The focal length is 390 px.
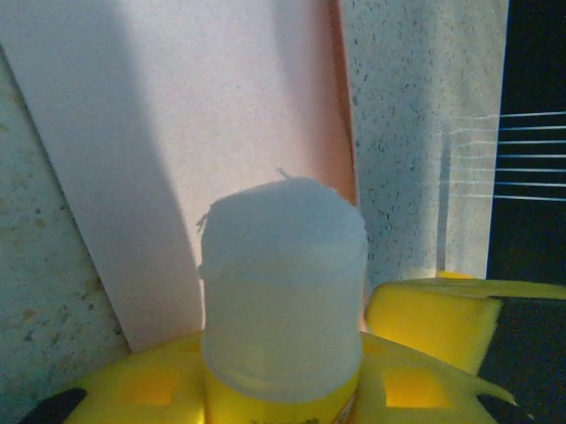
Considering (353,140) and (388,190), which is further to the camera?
(388,190)

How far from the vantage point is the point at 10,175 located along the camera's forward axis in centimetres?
6.1

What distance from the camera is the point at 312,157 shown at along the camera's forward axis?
135mm

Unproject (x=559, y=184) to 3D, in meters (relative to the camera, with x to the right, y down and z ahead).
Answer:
(0.351, -0.035, 0.504)

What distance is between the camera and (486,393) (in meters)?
0.065

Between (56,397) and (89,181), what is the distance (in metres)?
0.037

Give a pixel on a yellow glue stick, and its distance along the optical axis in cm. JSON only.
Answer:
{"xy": [282, 268], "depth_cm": 4.6}

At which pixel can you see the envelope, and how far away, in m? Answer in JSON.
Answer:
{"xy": [182, 116], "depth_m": 0.088}

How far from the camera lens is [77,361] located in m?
0.073

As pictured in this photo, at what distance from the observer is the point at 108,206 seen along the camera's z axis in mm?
75

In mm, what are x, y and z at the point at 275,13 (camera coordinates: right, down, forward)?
(-2, -57, 112)

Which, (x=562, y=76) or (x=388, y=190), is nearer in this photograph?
(x=388, y=190)

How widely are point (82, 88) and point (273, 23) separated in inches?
2.48

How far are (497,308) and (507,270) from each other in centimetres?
49.4

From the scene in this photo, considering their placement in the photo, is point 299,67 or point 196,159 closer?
point 196,159

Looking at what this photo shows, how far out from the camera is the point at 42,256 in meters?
0.066

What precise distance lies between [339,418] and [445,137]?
0.824ft

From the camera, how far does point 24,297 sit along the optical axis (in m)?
0.064

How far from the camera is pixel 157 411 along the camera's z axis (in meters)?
0.060
